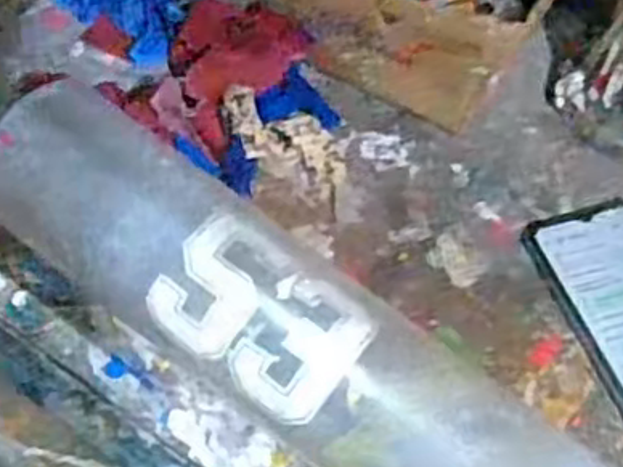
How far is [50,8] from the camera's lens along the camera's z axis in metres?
0.62

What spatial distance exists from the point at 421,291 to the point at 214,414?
13.2 centimetres

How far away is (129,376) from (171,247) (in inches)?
3.21

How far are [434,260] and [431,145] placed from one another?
0.262 feet

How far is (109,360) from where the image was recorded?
0.51 meters

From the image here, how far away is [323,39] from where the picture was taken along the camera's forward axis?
59.7 cm

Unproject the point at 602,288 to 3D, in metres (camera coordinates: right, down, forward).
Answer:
(0.154, 0.029, 0.564)

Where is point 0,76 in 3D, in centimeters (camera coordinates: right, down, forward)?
(-18.8, -9.5, 59.5)

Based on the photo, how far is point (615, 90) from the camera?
60.8cm

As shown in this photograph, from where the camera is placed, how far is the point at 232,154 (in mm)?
561

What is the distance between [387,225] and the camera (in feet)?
1.88

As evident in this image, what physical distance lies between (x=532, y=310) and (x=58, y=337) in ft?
0.83

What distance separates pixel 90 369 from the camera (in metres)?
0.50

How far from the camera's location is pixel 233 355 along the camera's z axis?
1.479 feet

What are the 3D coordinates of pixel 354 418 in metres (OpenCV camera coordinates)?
(0.017, 0.080, 0.442)

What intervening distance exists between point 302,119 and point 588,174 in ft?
0.57

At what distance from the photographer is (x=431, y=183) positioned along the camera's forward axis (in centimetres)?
59.6
